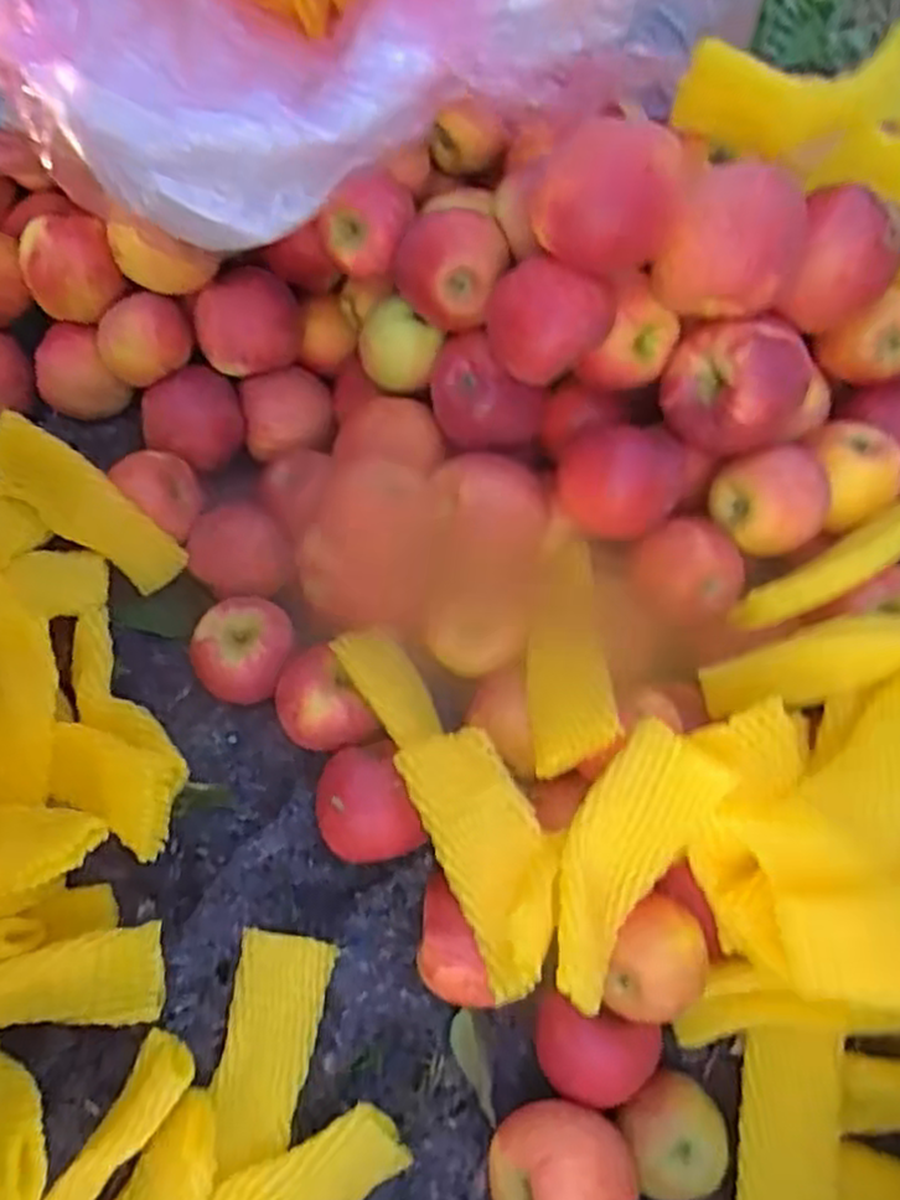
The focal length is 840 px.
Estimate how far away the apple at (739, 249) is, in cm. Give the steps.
Edge pixels: (729, 162), (729, 317)
Physical size: about 9.6 cm
Apparent size = 317 - 162 = 155 px
Distance from the camera = focal length * physical size / apparent size = 840 * 9.6 / 155 = 52.0 cm
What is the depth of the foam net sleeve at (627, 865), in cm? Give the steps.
Edge pixels: (700, 751), (556, 987)
Physical size: about 15.3 cm
Apparent size = sqrt((700 - 556)^2 + (987 - 751)^2) = 276 px
Distance from the camera = focal length * physical size / apparent size = 840 * 15.3 / 276 = 46.6 cm
